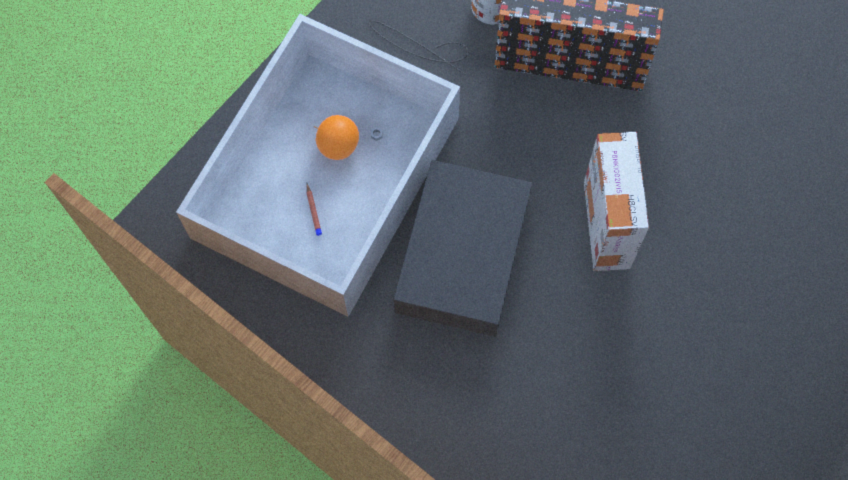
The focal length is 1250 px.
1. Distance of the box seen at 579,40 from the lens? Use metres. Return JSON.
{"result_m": 2.05}
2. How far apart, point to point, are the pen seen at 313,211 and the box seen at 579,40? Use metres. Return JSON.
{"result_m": 0.52}
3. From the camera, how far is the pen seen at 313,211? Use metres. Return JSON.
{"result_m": 2.09}
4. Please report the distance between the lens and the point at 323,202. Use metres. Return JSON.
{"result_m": 2.11}
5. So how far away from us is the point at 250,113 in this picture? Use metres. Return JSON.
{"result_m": 2.06}
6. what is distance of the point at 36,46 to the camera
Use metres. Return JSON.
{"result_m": 2.93}
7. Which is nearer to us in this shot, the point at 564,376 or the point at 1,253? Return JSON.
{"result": "point at 564,376"}
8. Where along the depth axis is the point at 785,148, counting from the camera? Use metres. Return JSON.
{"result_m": 2.14}
